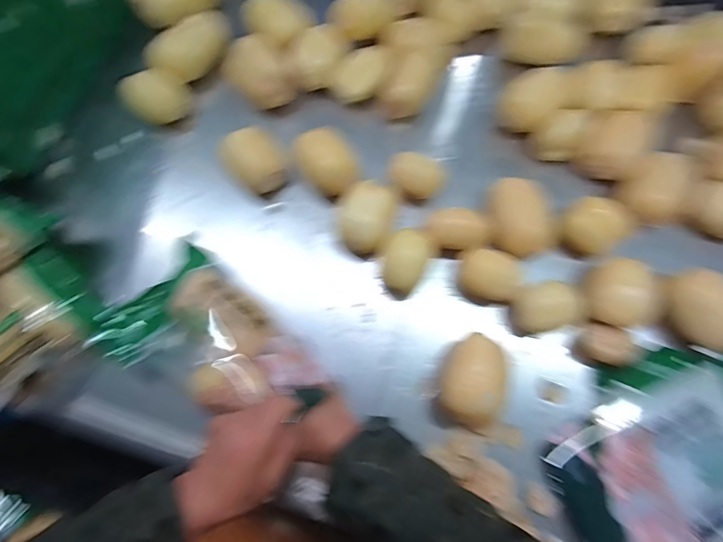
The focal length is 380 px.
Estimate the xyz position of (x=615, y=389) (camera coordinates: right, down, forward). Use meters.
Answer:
(0.324, 0.152, 0.499)

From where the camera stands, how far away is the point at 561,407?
19.70 inches

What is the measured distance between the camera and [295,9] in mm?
585

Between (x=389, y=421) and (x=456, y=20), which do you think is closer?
(x=389, y=421)

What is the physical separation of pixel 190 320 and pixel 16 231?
256 millimetres

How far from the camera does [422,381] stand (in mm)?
501

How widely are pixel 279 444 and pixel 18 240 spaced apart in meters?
0.425

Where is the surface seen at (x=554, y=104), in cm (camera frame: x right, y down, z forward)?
(28.1, -24.3, 56.6)

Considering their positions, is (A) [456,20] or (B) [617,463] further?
(A) [456,20]

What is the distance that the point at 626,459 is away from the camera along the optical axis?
466 mm

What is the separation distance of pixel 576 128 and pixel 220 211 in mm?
542

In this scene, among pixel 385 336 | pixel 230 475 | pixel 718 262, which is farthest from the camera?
pixel 718 262

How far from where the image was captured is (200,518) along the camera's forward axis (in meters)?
0.309

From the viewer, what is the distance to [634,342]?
48.4cm

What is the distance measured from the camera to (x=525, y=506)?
0.467 meters

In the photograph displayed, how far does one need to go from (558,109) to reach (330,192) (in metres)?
0.356

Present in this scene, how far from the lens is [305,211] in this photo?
57.0 cm

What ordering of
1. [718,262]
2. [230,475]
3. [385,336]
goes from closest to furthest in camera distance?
1. [230,475]
2. [385,336]
3. [718,262]

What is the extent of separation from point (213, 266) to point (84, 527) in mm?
298

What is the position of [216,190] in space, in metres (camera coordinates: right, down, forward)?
(-0.228, -0.125, 0.581)

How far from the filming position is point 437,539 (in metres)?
0.319

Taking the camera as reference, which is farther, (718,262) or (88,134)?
(718,262)

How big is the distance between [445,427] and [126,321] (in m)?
0.432
